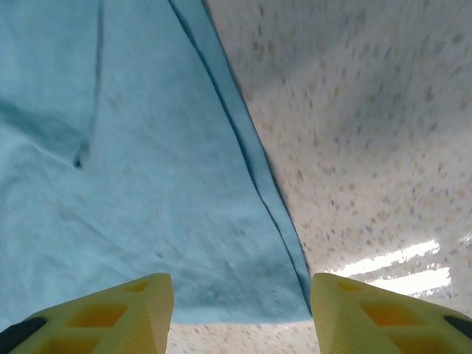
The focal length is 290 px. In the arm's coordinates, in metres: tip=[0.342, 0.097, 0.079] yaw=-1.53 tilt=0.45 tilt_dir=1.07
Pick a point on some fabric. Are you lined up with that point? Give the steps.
Fabric: at (156, 184)
Spot straight below the gripper: (289, 216)
Offset right in the picture ≈ -0.086 m
Offset up in the picture ≈ 0.011 m
Picture right, in the arm's axes = (cos(yaw), sin(yaw)) = (cos(-1.53), sin(-1.53)) = (0.041, -0.999)
Picture up, in the arm's axes = (-sin(yaw), cos(yaw)) = (0.999, 0.041)
Move = offset right × picture right + offset up × picture up = -0.086 × (0.041, -0.999) + 0.011 × (0.999, 0.041) = (0.007, 0.086) m
Target = tip + move = (0.342, 0.097) + (0.007, 0.086) = (0.349, 0.183) m
Length of the move = √(0.007² + 0.086²) = 0.086 m
Lined up (within 0.02 m)? 0.086 ≥ 0.02, so no
